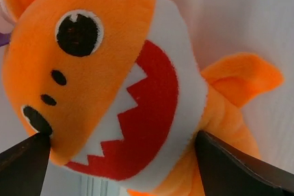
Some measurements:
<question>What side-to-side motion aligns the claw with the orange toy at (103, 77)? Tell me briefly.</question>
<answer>Something like 0.3 inches left.</answer>
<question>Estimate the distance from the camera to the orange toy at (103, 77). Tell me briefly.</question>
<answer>Somewhere near 4.8 inches.</answer>
